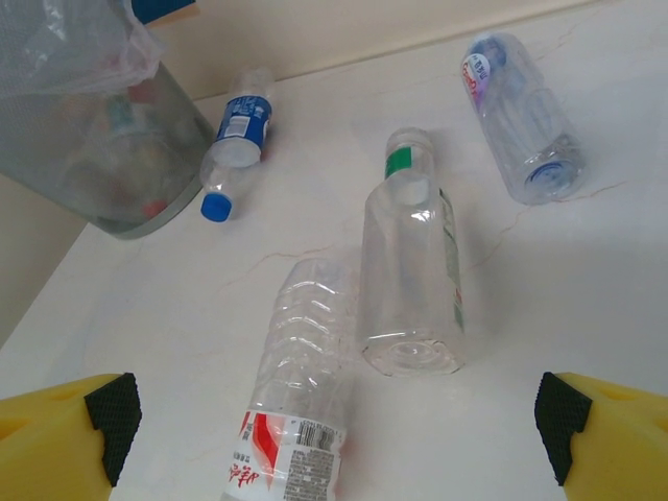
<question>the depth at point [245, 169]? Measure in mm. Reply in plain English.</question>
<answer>The z-distance from the camera to point [245, 169] is 500 millimetres.</answer>
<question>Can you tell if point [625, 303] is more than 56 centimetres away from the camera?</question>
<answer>No</answer>
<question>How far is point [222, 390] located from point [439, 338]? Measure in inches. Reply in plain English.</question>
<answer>As the crow flies, point [222, 390] to point [439, 338] is 8.2 inches.</answer>
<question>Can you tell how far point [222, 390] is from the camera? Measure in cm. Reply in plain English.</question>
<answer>The distance between the lens and point [222, 390] is 34.6 centimetres.</answer>
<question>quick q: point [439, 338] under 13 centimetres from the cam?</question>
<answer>No</answer>
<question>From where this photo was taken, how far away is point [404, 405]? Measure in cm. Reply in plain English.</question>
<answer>Seen from the camera, point [404, 405] lies at a depth of 27.1 centimetres.</answer>
